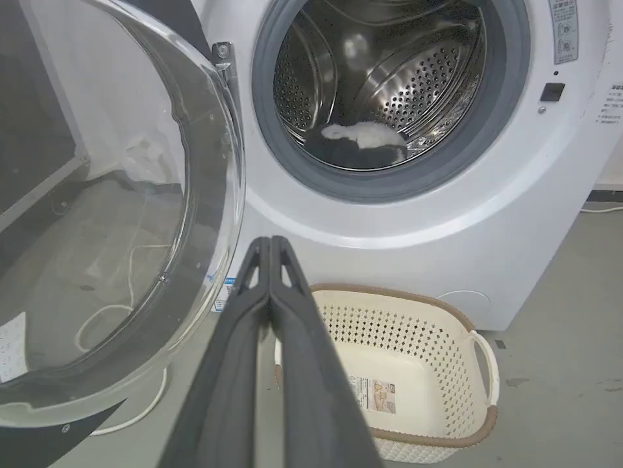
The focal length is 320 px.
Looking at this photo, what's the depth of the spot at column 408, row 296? Its depth is about 0.581 metres.
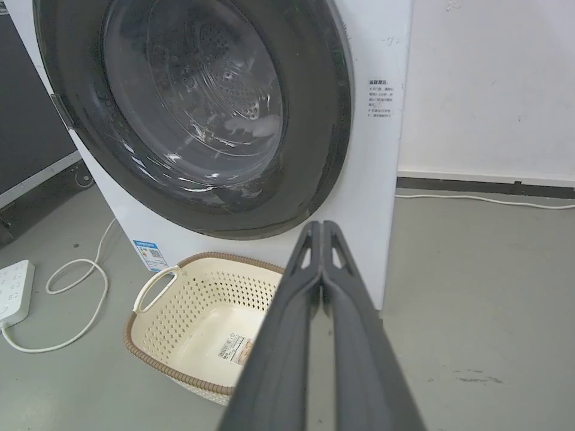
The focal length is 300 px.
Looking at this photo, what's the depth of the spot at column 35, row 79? Its depth is about 1.029 metres.
